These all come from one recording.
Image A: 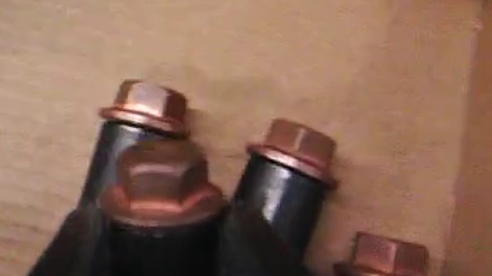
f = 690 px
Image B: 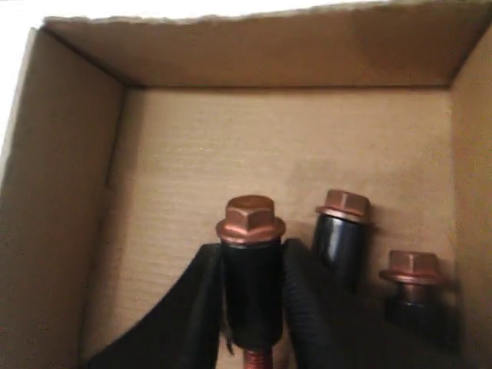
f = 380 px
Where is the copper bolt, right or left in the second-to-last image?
left
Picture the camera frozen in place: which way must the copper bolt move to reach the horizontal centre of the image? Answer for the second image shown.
left
